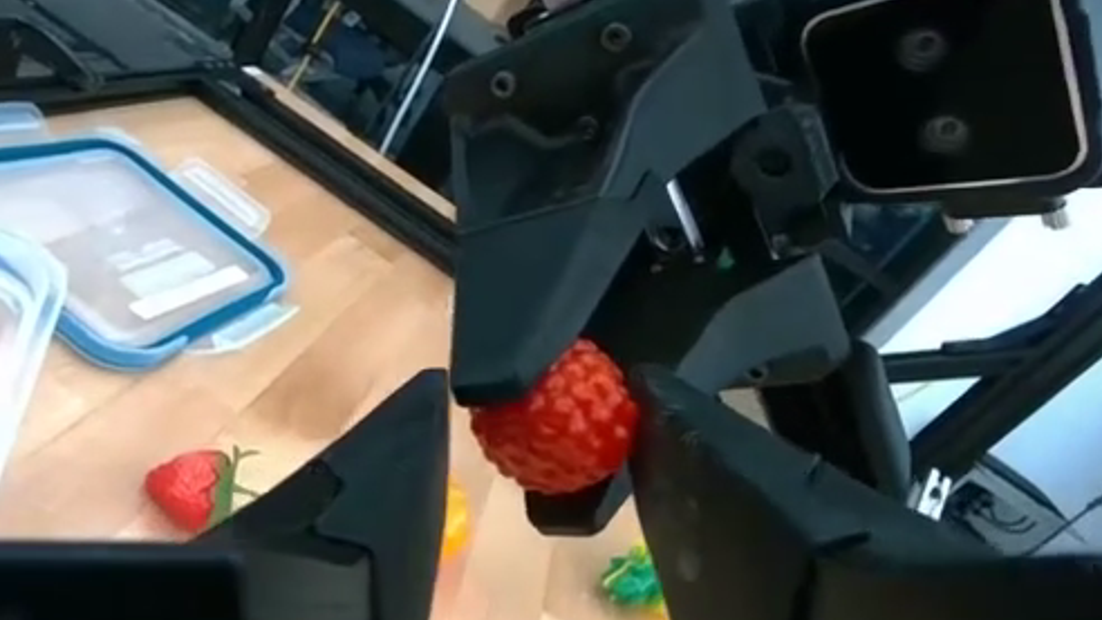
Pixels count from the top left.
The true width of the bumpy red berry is 2.1 cm.
